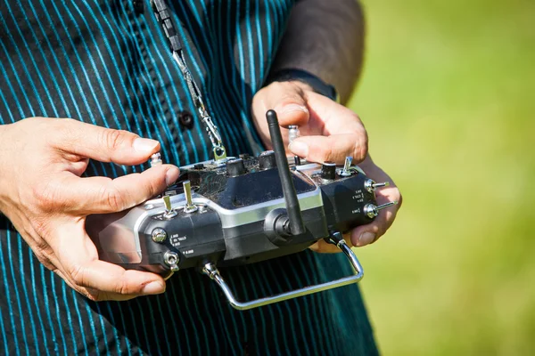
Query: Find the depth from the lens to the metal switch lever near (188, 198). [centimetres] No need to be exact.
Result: 66 cm
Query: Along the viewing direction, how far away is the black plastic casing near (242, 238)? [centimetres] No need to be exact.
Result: 66 cm
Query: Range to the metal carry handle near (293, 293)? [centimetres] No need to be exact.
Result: 66 cm
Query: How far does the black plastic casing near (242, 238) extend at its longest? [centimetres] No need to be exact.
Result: 18 cm
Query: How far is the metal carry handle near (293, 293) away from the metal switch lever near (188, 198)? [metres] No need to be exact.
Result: 0.09 m
